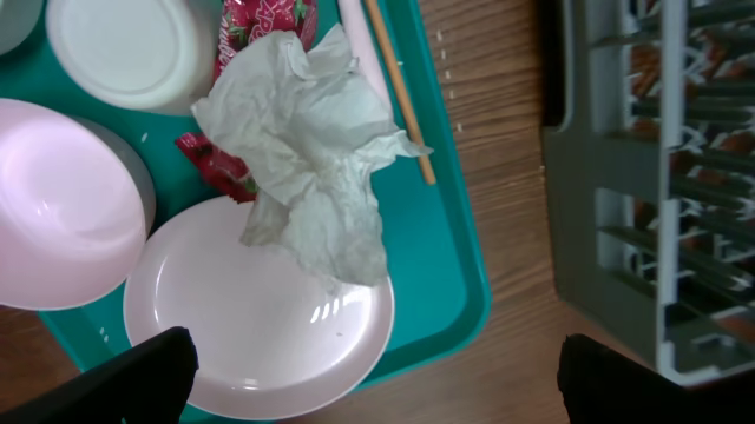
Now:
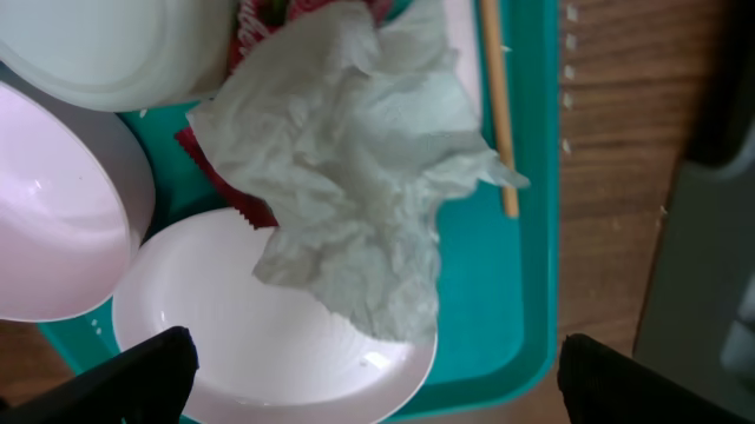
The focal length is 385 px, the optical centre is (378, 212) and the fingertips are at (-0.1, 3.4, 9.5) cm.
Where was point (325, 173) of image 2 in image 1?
[283, 140]
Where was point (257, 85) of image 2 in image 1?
[236, 84]
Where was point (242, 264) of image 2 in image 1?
[231, 240]
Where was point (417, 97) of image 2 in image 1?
[342, 97]
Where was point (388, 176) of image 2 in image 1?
[330, 152]
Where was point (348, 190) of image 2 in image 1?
[300, 153]
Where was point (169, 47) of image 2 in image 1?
[181, 61]
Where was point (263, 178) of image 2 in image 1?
[243, 144]
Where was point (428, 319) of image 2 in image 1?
[380, 268]
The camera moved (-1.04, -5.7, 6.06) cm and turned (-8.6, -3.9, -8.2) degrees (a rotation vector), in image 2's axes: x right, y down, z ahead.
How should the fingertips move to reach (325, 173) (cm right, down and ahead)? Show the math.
In image 1: (283, 140)
Lens distortion: small
Without the rotation = (283, 140) rotated by (8.6, 3.9, 8.2) degrees = (323, 68)
Parallax in y = 68 − 173 = -105 px
Pixels from centre = 68 − 212 = -144 px
Depth = (focal length × move down − pixels from centre × move ahead) ÷ parallax = (385 × (-5.7) − (-144) × 6.06) ÷ (-105) = (-2194.5 − (-872.64)) ÷ (-105) = -1321.86 ÷ (-105) = 12.6 cm
Right of the camera = (x − centre x) × depth ÷ focal length = (325 − 378) × 12.6 ÷ 385 = -1.7 cm
Down from the camera = (y − centre y) × depth ÷ focal length = (173 − 212) × 12.6 ÷ 385 = -1.3 cm
Offset = (right, down, depth) − fingertips = (-1.7, -1.3, 12.6) − (-0.1, 3.4, 9.5) = (-1.6, -4.7, 3.1) cm
Is that point where the fingertips would close? no
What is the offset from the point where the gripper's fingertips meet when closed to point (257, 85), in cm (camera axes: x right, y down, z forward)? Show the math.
In image 1: (236, 84)
Lens distortion: small
Without the rotation = (236, 84) rotated by (8.6, 3.9, 8.2) degrees = (281, 1)
Parallax in y = 1 − 85 = -84 px
Pixels from centre = 1 − 212 = -211 px
Depth = (focal length × move down − pixels from centre × move ahead) ÷ parallax = (385 × (-5.7) − (-211) × 6.06) ÷ (-84) = (-2194.5 − (-1278.66)) ÷ (-84) = -915.84 ÷ (-84) = 10.9 cm
Right of the camera = (x − centre x) × depth ÷ focal length = (257 − 378) × 10.9 ÷ 385 = -3.4 cm
Down from the camera = (y − centre y) × depth ÷ focal length = (85 − 212) × 10.9 ÷ 385 = -3.6 cm
Offset = (right, down, depth) − fingertips = (-3.4, -3.6, 10.9) − (-0.1, 3.4, 9.5) = (-3.3, -7.0, 1.4) cm
Is that point where the fingertips would close? no
